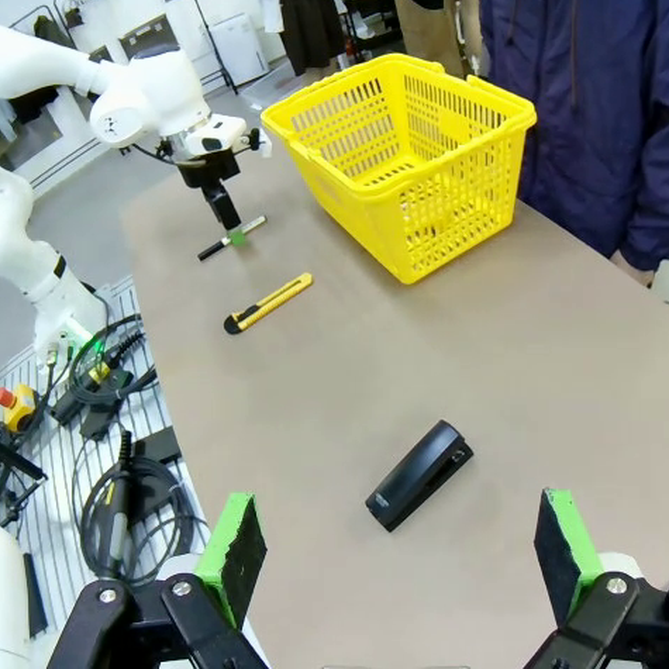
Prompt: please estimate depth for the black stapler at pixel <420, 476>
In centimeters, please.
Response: I'd estimate 46.9cm.

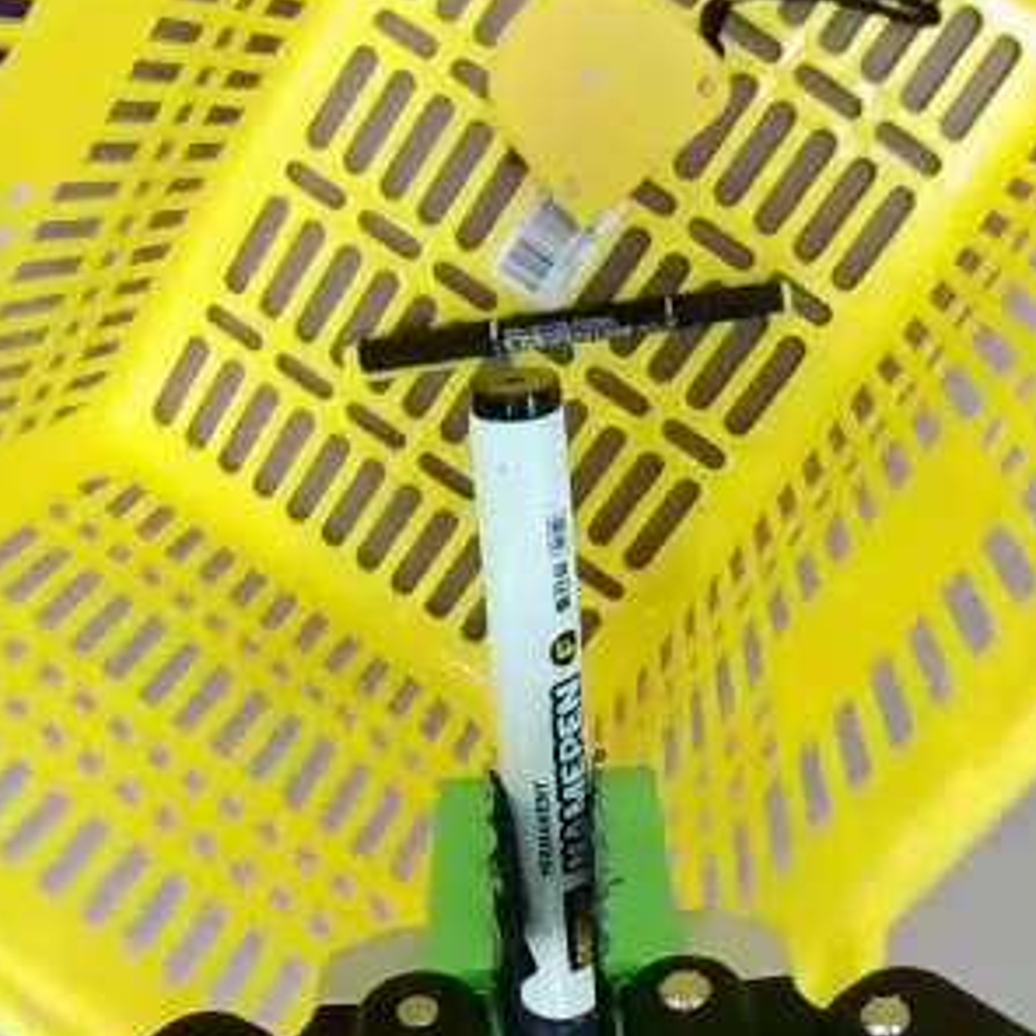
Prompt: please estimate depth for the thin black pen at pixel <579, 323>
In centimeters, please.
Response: I'd estimate 36.3cm.

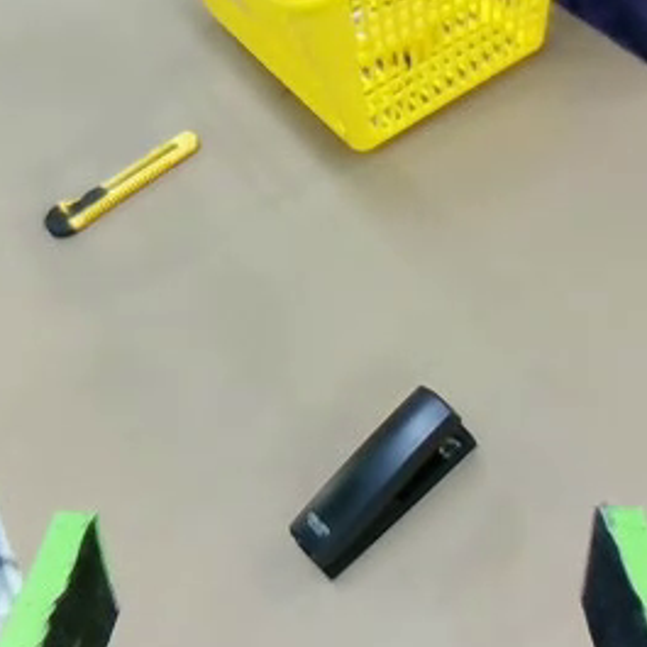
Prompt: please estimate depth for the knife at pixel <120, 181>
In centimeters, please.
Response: I'd estimate 71.3cm.

